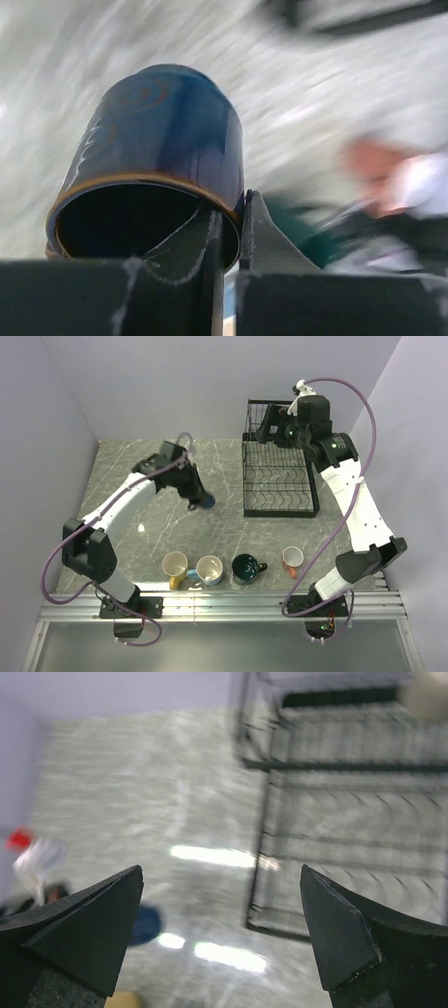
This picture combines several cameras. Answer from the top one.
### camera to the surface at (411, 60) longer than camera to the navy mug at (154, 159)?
yes

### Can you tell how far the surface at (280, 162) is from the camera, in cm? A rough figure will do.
42 cm from the camera.

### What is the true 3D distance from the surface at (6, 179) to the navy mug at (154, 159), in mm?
Approximately 208 mm.

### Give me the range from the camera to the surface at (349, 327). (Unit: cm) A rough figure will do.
I'd say 3 cm.

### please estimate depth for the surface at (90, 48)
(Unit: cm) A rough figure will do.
Close to 27 cm.

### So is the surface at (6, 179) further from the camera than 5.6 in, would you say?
yes

